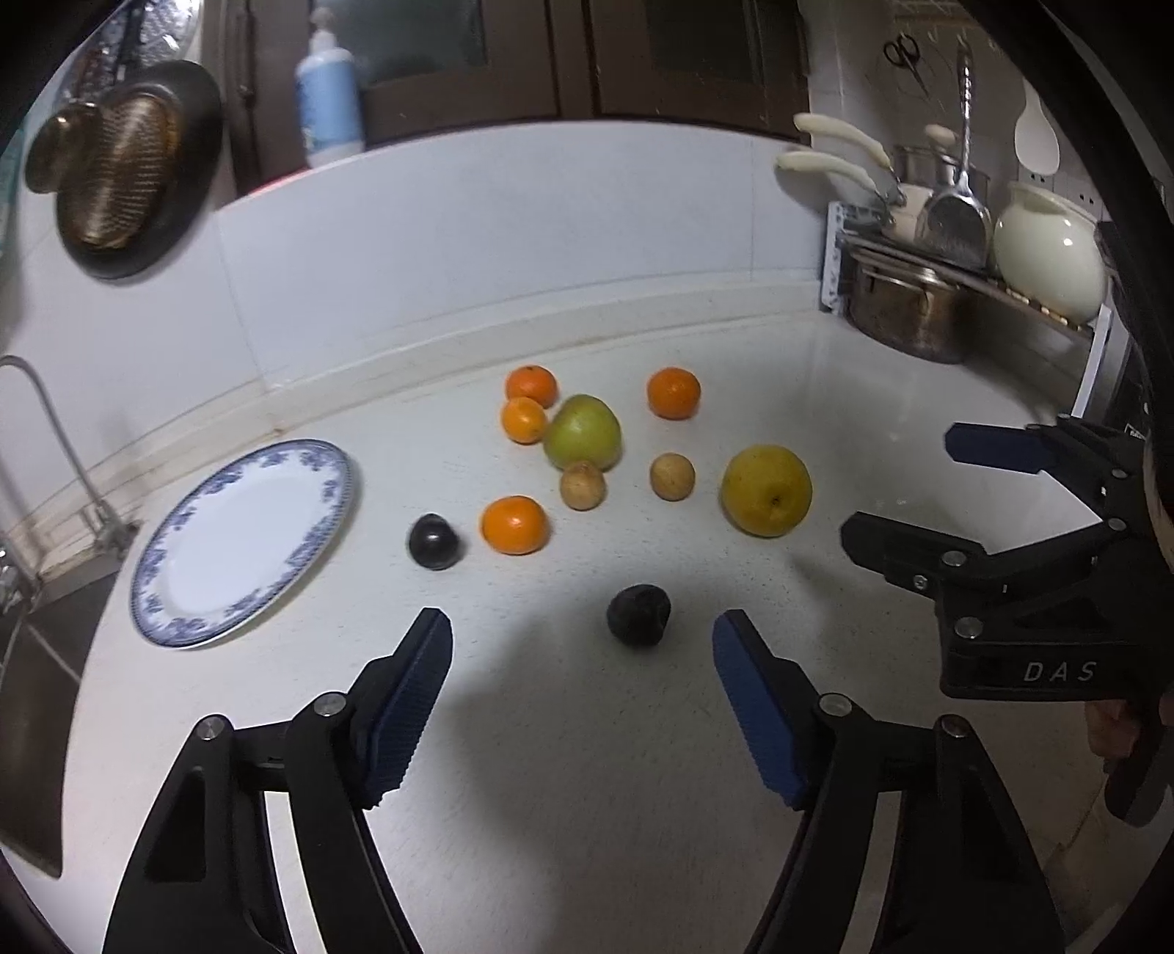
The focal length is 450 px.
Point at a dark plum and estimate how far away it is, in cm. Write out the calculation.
Position in the image: (639, 615)
Endpoints: (627, 646), (647, 584)
Apparent size = sqrt((647 - 627)^2 + (646 - 584)^2) = 65 px
True size: about 2.7 cm
Distance from the camera = focal length * true size / apparent size = 450 * 2.7 / 65 = 18.7 cm
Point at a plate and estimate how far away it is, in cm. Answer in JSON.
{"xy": [243, 544], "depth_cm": 25.6}
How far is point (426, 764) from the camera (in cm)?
15.0
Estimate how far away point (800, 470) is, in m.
0.21
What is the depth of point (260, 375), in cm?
36.3
